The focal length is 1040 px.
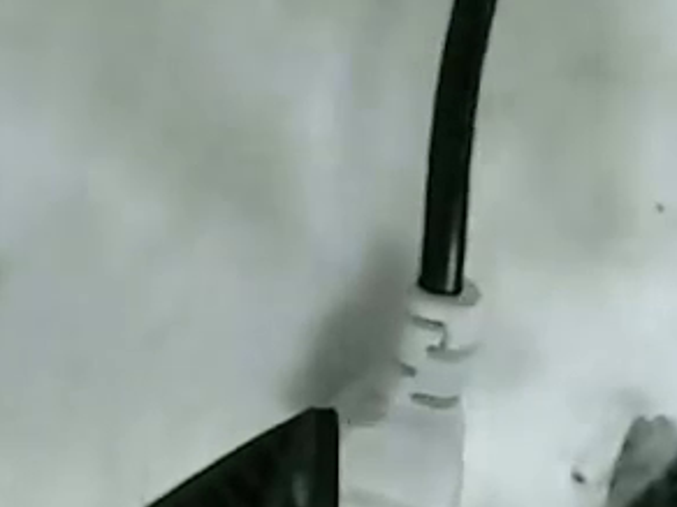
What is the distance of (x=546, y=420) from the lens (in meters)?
0.141

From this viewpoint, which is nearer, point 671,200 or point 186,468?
point 671,200

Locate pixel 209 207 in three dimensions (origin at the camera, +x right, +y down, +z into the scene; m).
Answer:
(-0.016, -0.006, 0.133)

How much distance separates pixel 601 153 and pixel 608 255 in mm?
14

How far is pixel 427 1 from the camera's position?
119 mm

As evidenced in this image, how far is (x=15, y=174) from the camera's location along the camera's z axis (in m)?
0.134

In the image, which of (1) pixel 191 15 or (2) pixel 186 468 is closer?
(1) pixel 191 15

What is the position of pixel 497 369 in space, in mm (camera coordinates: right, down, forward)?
(21, 16, 138)

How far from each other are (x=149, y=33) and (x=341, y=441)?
5.4 cm

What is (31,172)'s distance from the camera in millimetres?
134

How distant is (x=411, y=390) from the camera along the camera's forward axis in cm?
12.7

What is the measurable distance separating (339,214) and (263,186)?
0.010m

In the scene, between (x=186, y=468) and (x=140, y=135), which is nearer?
(x=140, y=135)

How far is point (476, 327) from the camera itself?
0.445 ft

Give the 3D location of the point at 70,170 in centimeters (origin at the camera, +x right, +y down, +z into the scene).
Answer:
(-3.3, -1.0, 13.3)

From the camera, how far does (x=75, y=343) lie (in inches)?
5.67

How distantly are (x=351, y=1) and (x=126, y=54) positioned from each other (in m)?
0.027

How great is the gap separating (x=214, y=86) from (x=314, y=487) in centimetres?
4.9

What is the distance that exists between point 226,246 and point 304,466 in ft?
0.100

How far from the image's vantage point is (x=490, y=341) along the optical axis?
13.7 centimetres

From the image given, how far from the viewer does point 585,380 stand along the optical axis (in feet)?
0.451
